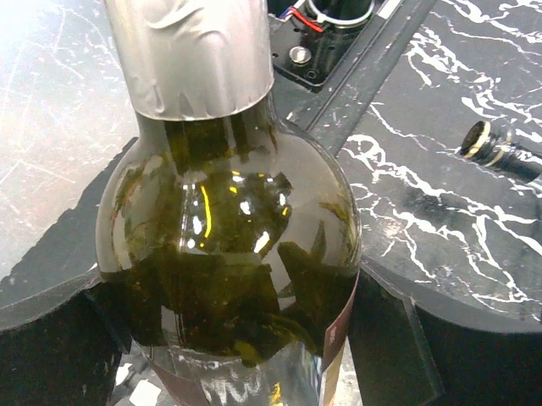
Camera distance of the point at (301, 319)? 8.9 cm.
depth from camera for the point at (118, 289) 9.1 cm.
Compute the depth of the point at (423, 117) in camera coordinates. 34.6 cm.
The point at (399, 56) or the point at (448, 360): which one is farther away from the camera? The point at (399, 56).
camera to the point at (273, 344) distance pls 8.9 cm.
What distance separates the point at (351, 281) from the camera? 10.5 cm.
